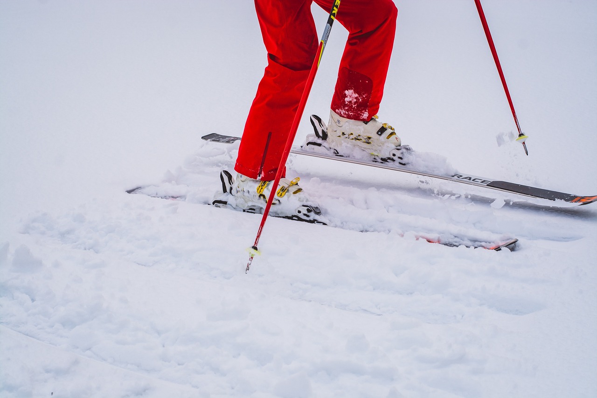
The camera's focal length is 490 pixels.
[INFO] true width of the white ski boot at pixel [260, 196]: 0.13 m
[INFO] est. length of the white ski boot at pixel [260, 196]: 0.40 m
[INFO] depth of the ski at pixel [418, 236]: 1.81 m
